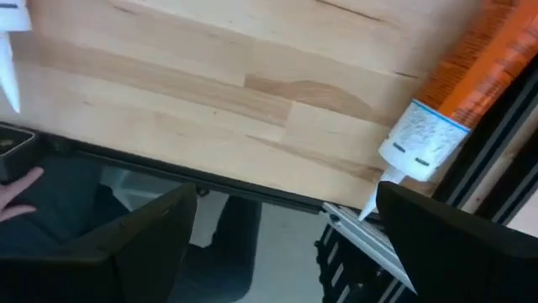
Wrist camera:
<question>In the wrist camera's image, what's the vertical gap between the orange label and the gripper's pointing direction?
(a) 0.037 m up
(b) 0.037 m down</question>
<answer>a</answer>
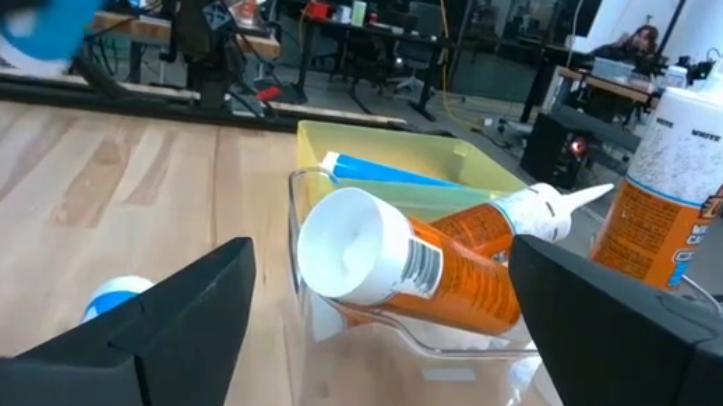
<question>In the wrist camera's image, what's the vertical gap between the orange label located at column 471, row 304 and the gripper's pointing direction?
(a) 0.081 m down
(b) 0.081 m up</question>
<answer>a</answer>
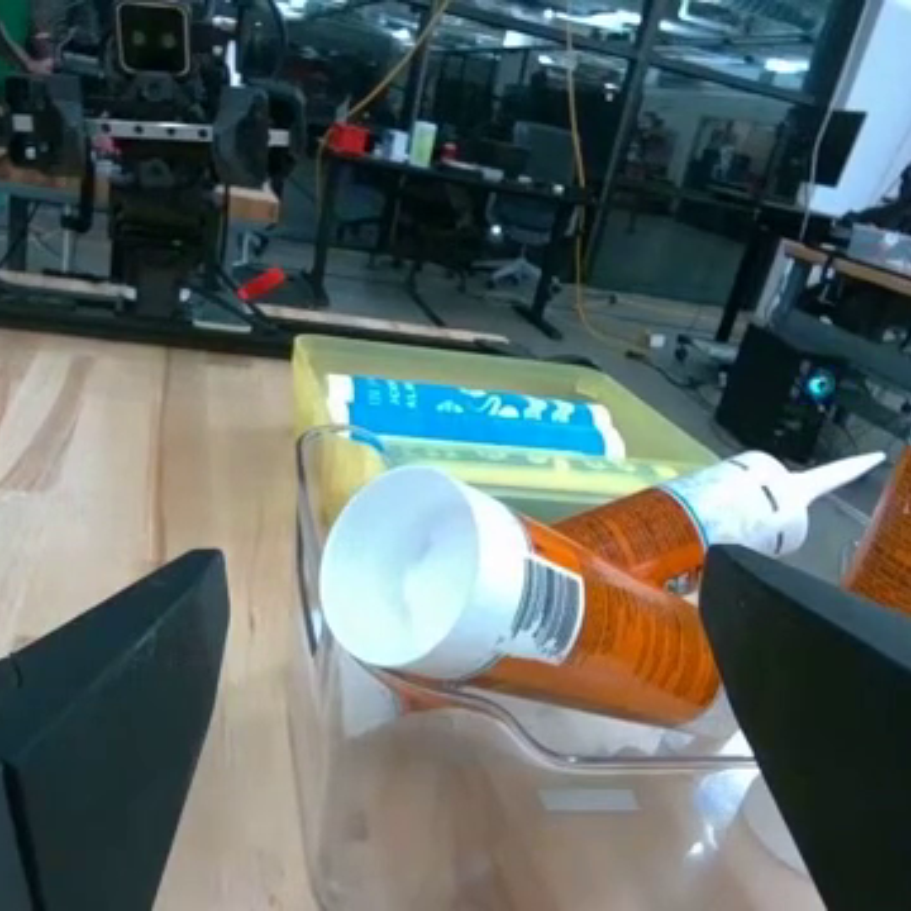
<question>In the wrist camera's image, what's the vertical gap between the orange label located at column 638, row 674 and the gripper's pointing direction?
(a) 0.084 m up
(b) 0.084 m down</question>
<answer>b</answer>
